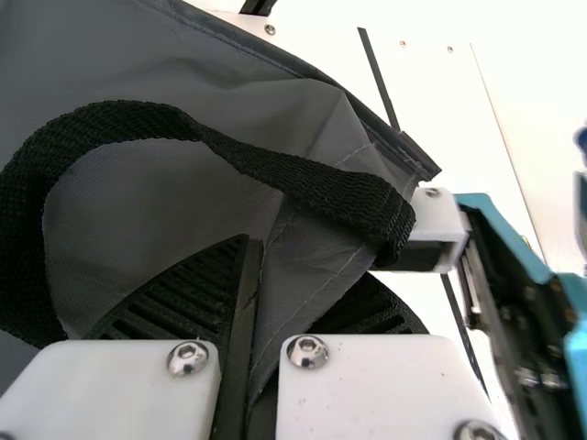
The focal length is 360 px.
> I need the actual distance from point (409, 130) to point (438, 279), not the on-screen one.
220 mm
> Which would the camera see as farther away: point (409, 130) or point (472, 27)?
point (472, 27)
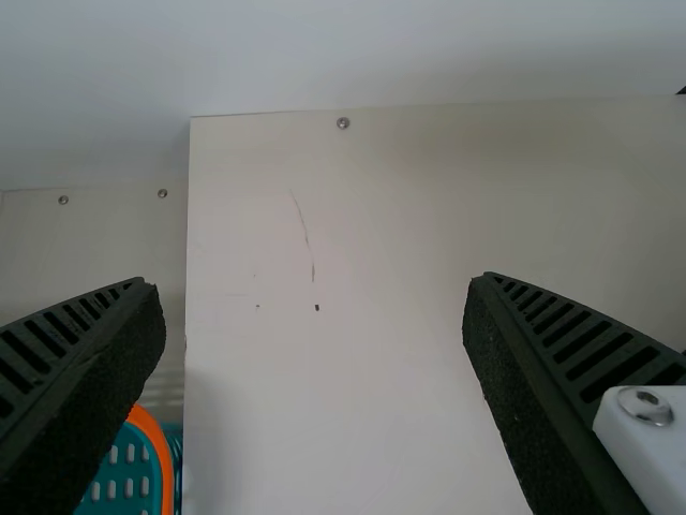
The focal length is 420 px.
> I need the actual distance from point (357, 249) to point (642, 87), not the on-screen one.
382 mm
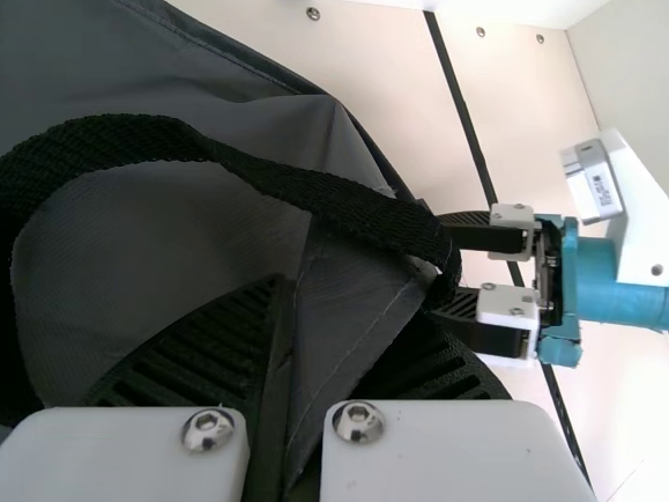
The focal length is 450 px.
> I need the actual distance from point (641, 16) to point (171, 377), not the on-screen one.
778 mm
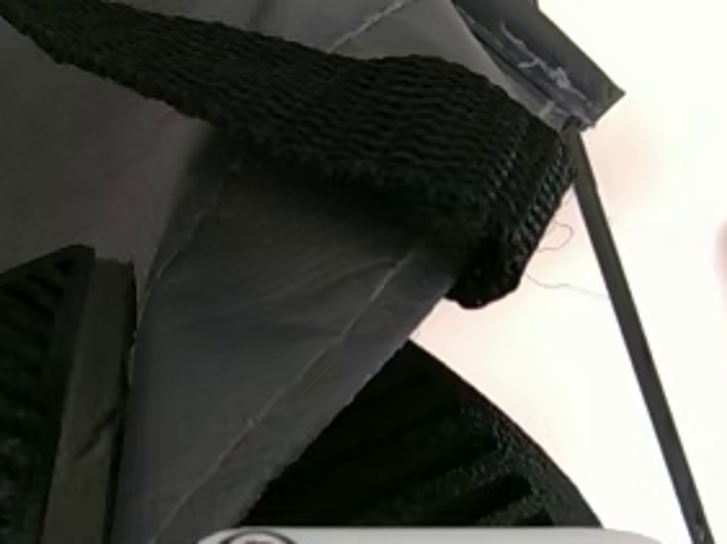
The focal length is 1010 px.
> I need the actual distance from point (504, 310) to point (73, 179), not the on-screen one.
234 mm
